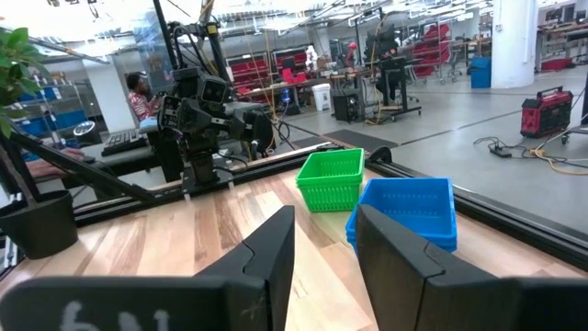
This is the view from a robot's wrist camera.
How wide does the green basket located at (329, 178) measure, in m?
0.111m.
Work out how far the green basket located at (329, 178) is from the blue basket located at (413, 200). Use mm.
136mm.
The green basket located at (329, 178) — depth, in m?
0.499m.
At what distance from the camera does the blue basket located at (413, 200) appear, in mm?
441mm.
